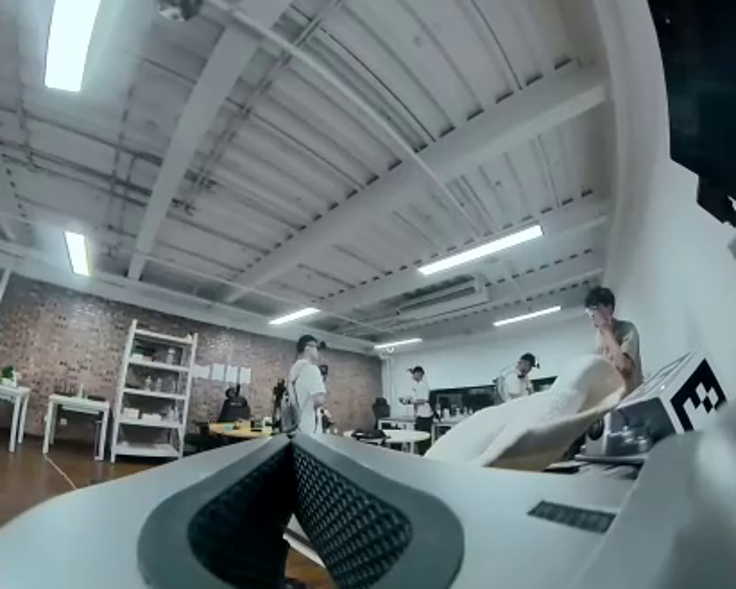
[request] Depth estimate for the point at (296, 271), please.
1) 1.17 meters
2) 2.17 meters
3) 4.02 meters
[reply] 3)
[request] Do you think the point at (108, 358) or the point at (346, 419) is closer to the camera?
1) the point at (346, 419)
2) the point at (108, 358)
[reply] 2)
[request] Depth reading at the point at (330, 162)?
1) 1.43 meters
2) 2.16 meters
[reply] 2)
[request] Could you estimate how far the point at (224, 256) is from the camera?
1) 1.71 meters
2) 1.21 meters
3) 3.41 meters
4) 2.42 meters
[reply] 3)
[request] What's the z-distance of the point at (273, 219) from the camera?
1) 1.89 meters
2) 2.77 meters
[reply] 2)
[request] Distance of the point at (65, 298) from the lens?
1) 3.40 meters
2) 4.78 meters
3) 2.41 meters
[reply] 3)
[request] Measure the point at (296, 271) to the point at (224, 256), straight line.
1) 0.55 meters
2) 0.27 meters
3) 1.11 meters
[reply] 3)
